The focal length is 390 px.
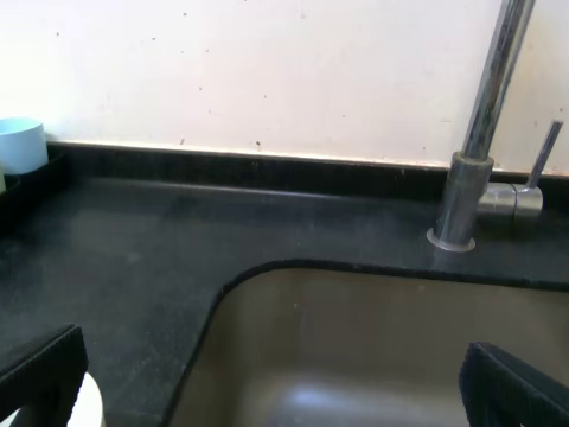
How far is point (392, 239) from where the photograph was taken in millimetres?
421

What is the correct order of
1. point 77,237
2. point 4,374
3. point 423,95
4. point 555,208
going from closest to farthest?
point 4,374, point 77,237, point 423,95, point 555,208

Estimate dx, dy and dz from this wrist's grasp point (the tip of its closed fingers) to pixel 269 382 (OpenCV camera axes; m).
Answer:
(-0.009, 0.090, 0.190)

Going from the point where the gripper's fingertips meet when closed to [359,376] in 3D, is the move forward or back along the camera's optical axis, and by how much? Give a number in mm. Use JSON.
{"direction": "forward", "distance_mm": 196}

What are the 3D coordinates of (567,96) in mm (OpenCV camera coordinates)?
(311, -129, 435)

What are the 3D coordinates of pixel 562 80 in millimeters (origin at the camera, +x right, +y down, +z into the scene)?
(301, -144, 427)

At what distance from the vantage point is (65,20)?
45.0 cm

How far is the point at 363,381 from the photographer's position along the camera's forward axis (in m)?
0.288

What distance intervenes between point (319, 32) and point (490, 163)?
0.224m

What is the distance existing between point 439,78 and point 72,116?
0.459 meters

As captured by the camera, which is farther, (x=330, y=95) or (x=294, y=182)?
(x=294, y=182)

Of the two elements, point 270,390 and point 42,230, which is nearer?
point 270,390

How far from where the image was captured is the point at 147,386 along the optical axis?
0.832 ft

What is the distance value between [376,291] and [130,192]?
0.333 m

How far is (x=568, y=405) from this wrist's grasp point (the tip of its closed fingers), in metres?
0.059

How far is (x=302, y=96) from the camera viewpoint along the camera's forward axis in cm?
46.3

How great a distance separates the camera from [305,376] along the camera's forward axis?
11.54 inches

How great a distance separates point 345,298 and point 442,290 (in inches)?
3.71

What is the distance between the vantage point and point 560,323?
34.9 cm

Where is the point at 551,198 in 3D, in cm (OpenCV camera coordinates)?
(32.2, -1.8, 47.4)

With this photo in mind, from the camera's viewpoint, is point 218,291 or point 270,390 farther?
point 218,291

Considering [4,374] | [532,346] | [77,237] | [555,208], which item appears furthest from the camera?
[555,208]

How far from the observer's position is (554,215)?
0.474 m

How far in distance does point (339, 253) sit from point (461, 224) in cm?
12.5

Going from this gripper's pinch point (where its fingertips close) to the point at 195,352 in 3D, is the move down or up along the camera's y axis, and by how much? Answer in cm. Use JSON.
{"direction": "down", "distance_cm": 6.5}

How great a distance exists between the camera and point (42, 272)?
360mm

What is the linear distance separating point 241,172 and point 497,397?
442 millimetres
